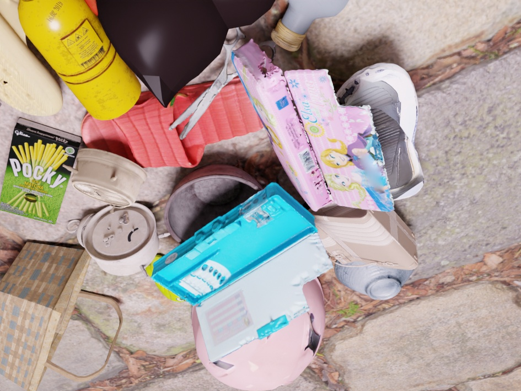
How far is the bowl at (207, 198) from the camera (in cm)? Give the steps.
Opposite edges: (166, 229), (249, 173)
Physical span ≈ 13.7 cm
Apparent span = √((249 − 166)² + (229 − 173)²) = 100 px
Focal length ≈ 510 px
Depth = focal length × physical span / apparent span = 510 × 13.7 / 100 = 69.9 cm
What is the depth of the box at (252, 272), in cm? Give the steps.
Opposite edges: (182, 300), (312, 215)
Physical span ≈ 21.0 cm
Apparent span = √((312 − 182)² + (300 − 215)²) = 155 px
Depth = focal length × physical span / apparent span = 510 × 21.0 / 155 = 69.1 cm
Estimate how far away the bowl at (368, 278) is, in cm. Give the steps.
Opposite edges: (333, 266), (409, 277)
Physical span ≈ 12.4 cm
Apparent span = √((409 − 333)² + (277 − 266)²) = 77 px
Depth = focal length × physical span / apparent span = 510 × 12.4 / 77 = 82.1 cm
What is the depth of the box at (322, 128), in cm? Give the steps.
Opposite edges: (234, 51), (393, 209)
Physical span ≈ 25.2 cm
Apparent span = √((393 − 234)² + (209 − 51)²) = 224 px
Depth = focal length × physical span / apparent span = 510 × 25.2 / 224 = 57.4 cm
